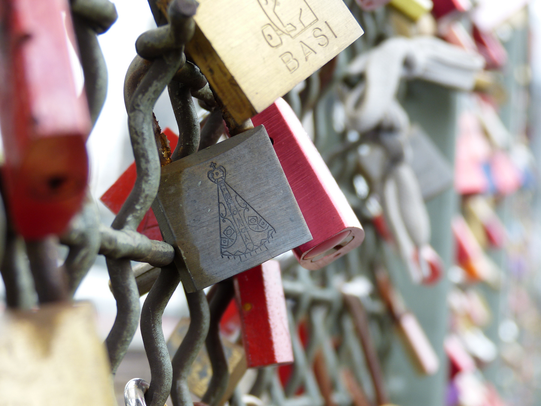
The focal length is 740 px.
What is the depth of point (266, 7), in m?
0.197
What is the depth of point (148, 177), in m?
0.193
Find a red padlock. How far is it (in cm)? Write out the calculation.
Position in the image: (312, 189)
Edge pixels: (274, 102), (340, 256)
Span in pixels = sqrt((340 - 274)^2 + (256 - 102)^2) = 168 px
Real span: about 5.0 cm
Distance = focal length * real span / span in pixels = 740 * 5.0 / 168 = 22.0 cm
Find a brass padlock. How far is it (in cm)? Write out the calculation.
Position in the image: (228, 210)
Edge pixels: (178, 267), (275, 153)
Span in pixels = sqrt((275 - 178)^2 + (267 - 153)^2) = 150 px
Real span: about 4.1 cm
Distance = focal length * real span / span in pixels = 740 * 4.1 / 150 = 20.2 cm
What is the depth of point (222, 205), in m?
0.203
